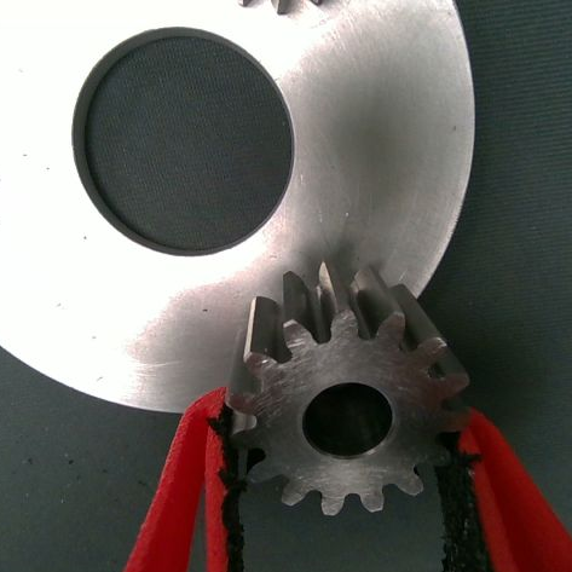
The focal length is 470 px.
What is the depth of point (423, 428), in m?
0.078
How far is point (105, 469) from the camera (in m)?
0.139
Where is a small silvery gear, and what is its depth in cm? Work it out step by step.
Position in the image: (348, 405)
Opposite edges: (240, 362), (466, 424)
Apparent size = √((466 - 240)² + (424 - 362)²) = 234 px
Real size ≈ 3.9 cm
Distance = focal length × real size / apparent size = 470 × 3.9 / 234 = 7.8 cm
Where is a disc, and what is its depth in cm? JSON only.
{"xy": [379, 182], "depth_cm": 11.0}
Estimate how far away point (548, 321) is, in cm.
13.5
